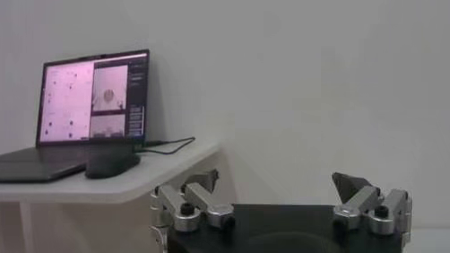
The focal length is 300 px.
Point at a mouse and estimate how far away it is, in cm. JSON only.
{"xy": [107, 165], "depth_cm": 50.2}
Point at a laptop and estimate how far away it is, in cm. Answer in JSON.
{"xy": [90, 125], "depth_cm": 78.5}
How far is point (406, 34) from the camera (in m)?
0.62
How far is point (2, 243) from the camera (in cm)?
90.0
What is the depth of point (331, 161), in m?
0.67
